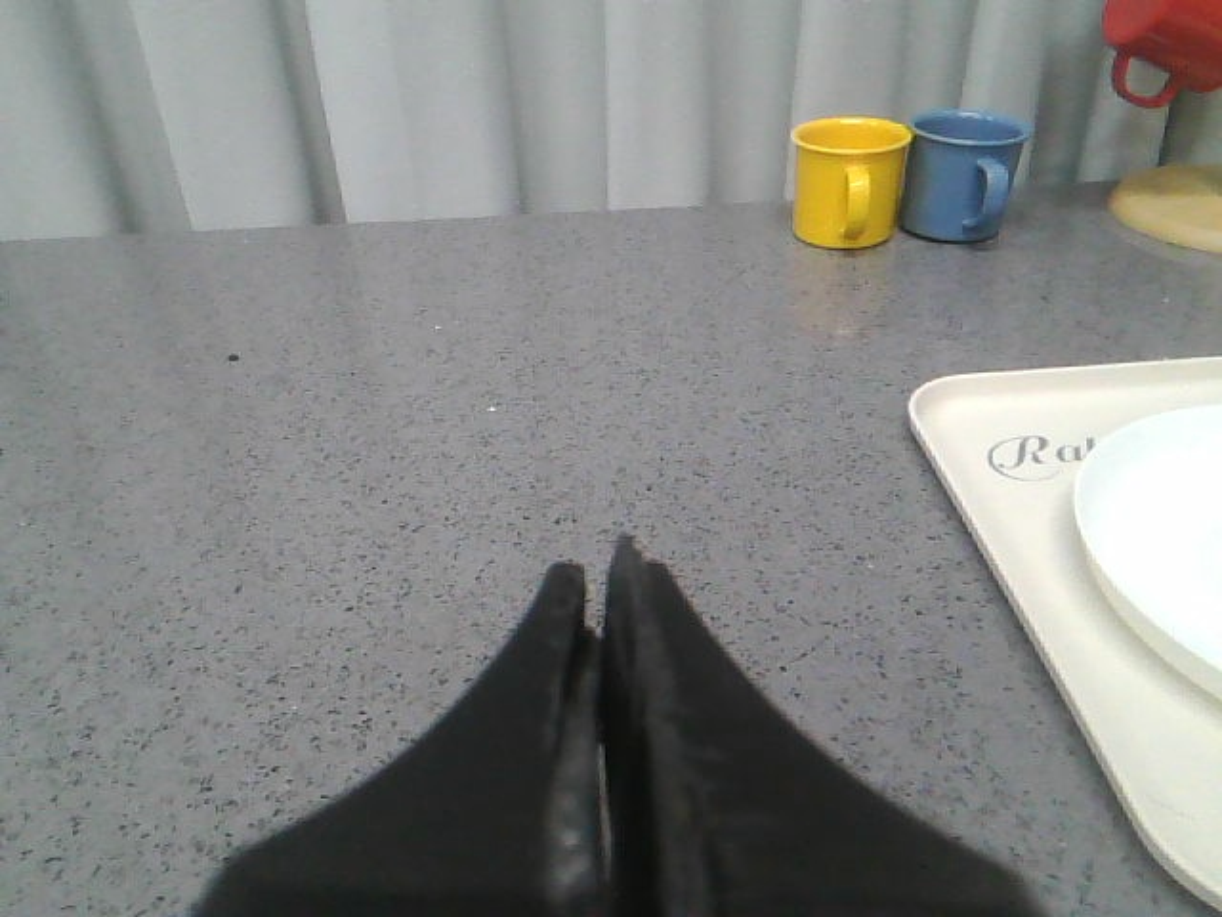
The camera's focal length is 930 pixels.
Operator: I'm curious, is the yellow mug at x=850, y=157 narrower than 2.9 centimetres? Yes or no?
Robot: No.
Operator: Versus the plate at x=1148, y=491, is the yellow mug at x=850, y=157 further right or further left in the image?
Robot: Left.
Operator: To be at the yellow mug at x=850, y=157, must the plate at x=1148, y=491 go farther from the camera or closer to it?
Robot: Farther.
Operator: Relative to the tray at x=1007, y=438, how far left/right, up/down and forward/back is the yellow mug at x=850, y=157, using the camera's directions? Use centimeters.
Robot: 3.0 centimetres left, 17.1 centimetres up and 16.0 centimetres forward.
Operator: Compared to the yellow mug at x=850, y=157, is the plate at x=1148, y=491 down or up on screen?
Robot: Down.
